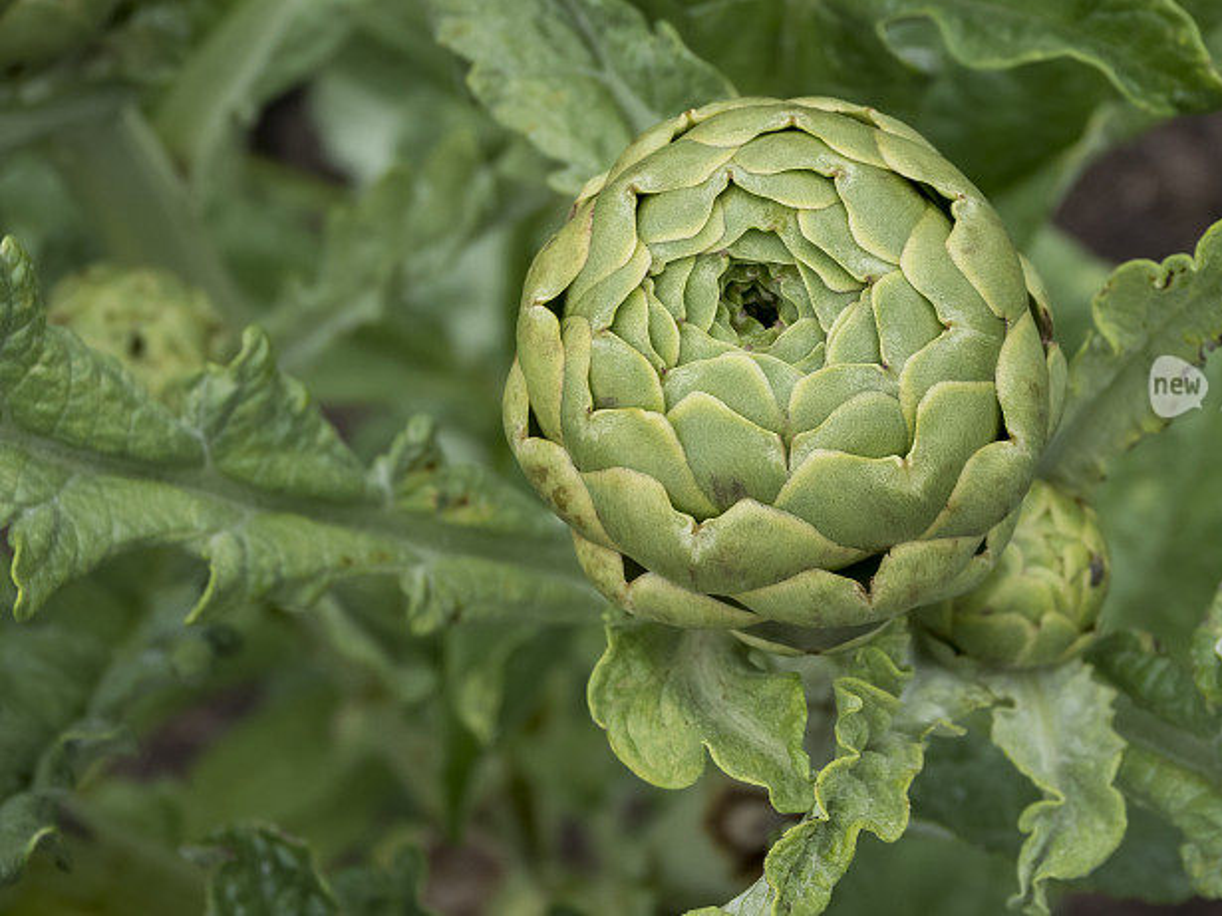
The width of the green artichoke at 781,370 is 10 cm.
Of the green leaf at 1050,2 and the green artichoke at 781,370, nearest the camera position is the green artichoke.
